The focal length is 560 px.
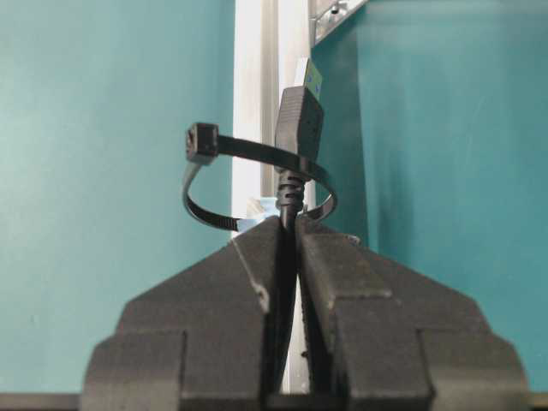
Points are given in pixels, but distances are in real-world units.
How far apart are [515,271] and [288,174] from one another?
0.103 metres

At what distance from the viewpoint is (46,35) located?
257mm

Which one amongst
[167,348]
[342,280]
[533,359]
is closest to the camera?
[167,348]

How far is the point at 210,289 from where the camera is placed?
8.5 cm

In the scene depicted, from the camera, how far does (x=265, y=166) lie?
195 mm

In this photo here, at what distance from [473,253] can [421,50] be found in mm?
93

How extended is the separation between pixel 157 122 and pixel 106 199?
0.039m

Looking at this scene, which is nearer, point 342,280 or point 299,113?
point 342,280

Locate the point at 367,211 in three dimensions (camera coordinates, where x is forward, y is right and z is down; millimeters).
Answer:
(217, 38, -1)

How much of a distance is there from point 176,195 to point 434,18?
0.138 m

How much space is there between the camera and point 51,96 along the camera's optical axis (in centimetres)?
24.5

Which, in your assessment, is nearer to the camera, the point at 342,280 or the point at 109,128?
the point at 342,280

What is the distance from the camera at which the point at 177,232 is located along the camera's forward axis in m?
0.218

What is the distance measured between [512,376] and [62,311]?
0.180m

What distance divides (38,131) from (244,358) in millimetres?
203

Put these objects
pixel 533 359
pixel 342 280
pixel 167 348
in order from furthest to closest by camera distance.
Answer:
pixel 533 359
pixel 342 280
pixel 167 348

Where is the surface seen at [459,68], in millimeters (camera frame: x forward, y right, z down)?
(237, 80, -62)

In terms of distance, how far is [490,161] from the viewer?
0.723ft

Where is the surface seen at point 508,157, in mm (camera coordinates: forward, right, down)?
(220, 94, -22)

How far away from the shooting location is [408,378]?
2.60 inches

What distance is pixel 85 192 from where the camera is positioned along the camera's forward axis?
0.227 m

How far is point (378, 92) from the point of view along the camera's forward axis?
23.5 centimetres
